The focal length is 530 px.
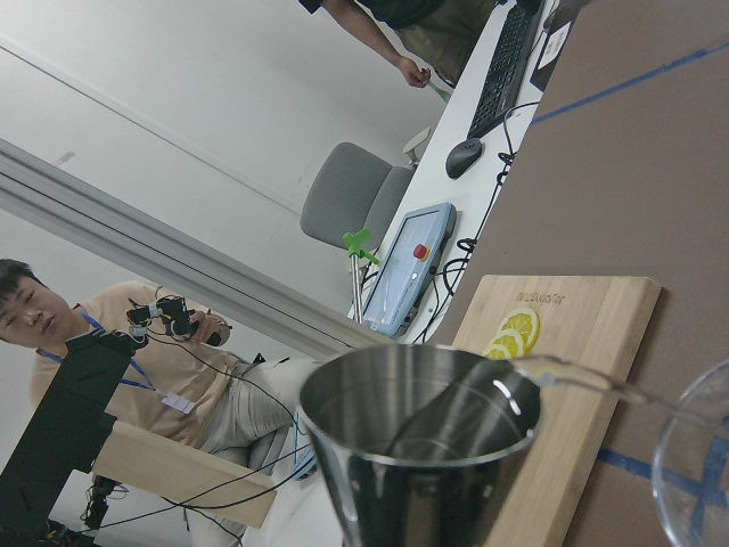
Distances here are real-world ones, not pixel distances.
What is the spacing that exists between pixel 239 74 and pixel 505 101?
6.018ft

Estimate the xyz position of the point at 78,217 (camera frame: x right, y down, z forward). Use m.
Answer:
(-0.294, -0.061, 0.542)

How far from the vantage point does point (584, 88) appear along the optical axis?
0.674 metres

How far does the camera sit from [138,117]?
2.388 metres

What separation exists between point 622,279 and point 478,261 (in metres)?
0.269

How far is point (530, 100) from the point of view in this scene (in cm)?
103.4

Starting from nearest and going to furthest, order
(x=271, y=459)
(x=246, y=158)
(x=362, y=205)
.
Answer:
(x=271, y=459)
(x=362, y=205)
(x=246, y=158)

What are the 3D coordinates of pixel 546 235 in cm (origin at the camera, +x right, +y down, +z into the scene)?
(20.4, -4.6, 59.6)

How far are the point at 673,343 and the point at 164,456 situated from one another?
1084 millimetres

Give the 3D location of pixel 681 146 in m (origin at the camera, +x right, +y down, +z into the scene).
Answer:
(0.285, -0.117, 0.476)

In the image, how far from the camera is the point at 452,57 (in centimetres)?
181.8

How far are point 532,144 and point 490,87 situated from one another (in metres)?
0.569

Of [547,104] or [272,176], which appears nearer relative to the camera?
[547,104]

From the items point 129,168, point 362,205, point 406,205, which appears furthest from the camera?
point 129,168

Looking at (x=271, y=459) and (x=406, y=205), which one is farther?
(x=271, y=459)

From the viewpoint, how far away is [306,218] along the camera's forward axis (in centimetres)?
202.6

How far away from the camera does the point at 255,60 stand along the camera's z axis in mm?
2609

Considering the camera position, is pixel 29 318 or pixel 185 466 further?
pixel 29 318

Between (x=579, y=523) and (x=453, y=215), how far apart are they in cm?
74.9

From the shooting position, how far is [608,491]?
380mm

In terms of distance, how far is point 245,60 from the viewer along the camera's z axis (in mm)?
2590

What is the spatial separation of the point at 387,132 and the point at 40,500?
7.538 ft

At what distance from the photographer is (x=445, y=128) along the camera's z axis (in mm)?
1419
